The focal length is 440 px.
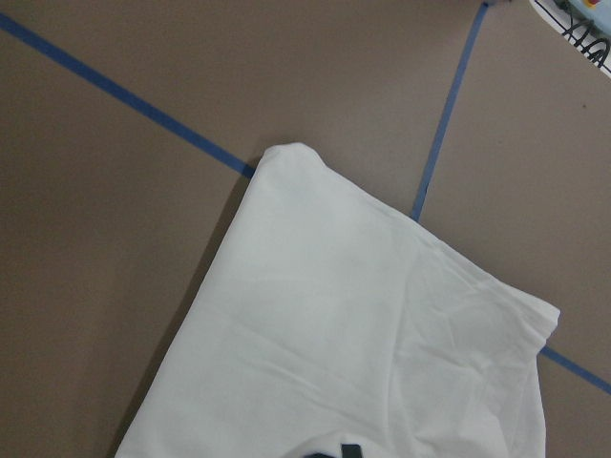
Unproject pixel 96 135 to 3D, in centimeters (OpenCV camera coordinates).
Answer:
(-14.8, -6.8, 31.4)

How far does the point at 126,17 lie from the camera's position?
1.124ft

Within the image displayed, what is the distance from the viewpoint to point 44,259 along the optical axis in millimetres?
283

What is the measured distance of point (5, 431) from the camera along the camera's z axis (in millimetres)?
255

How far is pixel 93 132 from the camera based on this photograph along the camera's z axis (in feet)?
1.03

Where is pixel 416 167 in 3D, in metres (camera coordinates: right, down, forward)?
(0.107, -0.062, 0.430)

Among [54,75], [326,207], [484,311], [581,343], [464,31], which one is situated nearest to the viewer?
[54,75]

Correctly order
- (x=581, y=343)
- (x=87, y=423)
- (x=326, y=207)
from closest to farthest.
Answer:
(x=87, y=423), (x=326, y=207), (x=581, y=343)

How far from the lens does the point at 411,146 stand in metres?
0.43

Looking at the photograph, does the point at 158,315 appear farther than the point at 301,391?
No

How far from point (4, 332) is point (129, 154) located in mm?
139

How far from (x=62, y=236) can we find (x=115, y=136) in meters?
0.08

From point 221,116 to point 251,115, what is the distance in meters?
0.03

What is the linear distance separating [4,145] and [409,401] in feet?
1.15

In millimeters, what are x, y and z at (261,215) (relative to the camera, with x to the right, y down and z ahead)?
(-35, -13, 347)

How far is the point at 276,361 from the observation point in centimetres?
32.6

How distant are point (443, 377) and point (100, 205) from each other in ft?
1.00

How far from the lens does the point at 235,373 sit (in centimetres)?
31.3

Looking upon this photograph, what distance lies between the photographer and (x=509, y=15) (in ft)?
1.79

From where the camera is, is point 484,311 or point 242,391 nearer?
point 242,391

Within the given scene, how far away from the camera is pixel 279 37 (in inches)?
15.68

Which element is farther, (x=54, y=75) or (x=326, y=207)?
(x=326, y=207)

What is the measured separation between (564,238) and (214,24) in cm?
42.5
